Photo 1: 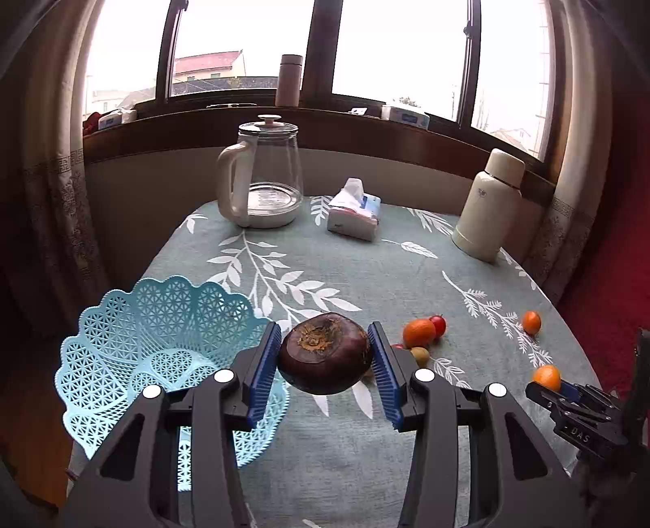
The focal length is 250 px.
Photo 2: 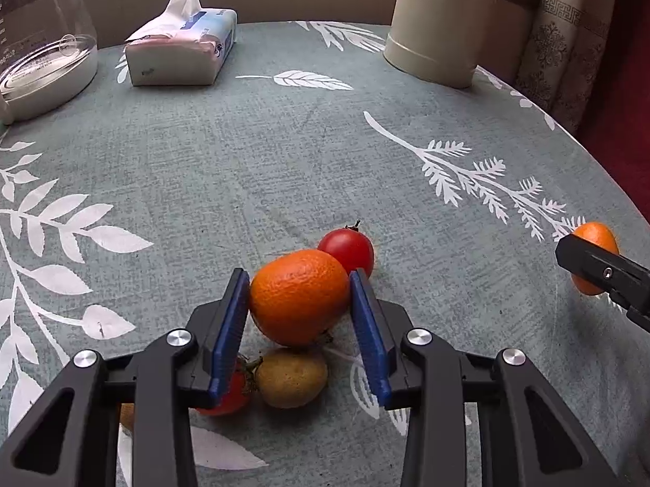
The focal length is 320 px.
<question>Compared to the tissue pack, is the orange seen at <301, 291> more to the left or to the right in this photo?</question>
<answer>right</answer>
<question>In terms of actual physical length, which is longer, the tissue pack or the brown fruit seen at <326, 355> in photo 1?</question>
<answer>tissue pack</answer>
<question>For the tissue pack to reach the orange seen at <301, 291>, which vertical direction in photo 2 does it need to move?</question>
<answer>down</answer>
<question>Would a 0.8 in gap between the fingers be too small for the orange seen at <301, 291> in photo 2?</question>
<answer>Yes.</answer>
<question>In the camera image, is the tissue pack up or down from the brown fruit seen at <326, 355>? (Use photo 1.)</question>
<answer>up</answer>
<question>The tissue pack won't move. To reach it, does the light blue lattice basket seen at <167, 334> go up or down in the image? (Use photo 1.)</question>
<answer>up</answer>
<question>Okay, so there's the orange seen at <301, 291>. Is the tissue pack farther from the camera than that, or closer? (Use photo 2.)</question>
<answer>farther</answer>
